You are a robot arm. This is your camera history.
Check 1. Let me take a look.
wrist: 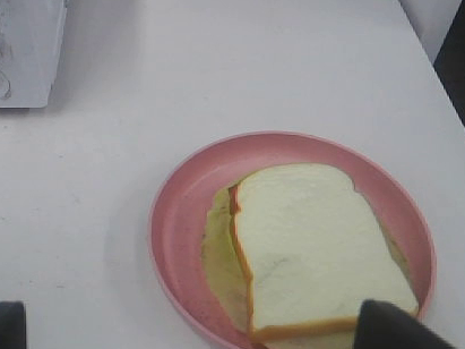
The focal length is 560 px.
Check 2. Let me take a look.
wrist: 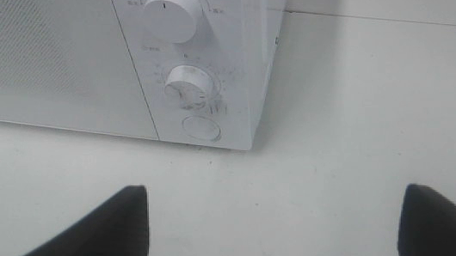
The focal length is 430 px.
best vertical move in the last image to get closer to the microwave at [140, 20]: up
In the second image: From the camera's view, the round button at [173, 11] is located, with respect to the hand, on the left.
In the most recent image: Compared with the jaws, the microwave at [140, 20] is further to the left in the image.
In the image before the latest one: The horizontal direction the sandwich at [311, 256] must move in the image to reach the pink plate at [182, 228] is left.
